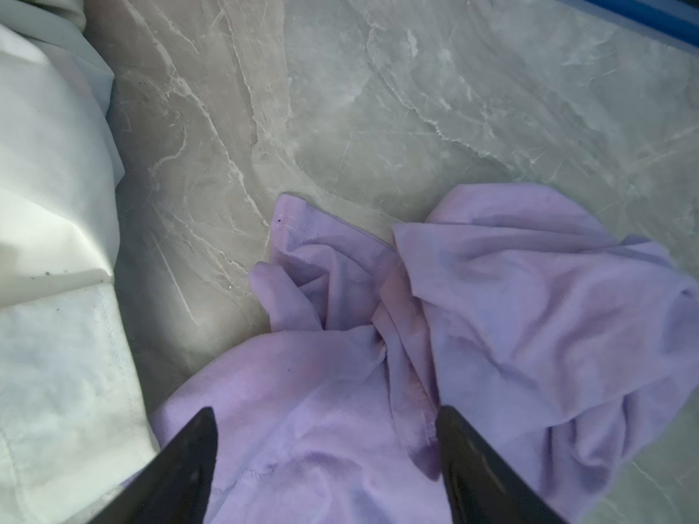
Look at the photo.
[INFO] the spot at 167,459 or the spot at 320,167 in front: the spot at 167,459
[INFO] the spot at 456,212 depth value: 8 inches
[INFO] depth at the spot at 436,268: 7 inches
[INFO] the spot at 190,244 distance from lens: 8 inches
